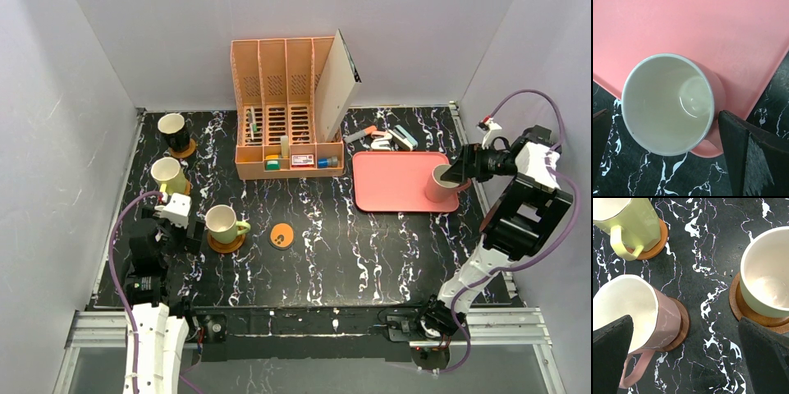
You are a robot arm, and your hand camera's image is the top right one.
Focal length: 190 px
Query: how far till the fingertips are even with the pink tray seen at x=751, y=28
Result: 11.0 centimeters.
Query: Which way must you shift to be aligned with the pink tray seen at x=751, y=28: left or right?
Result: Right.
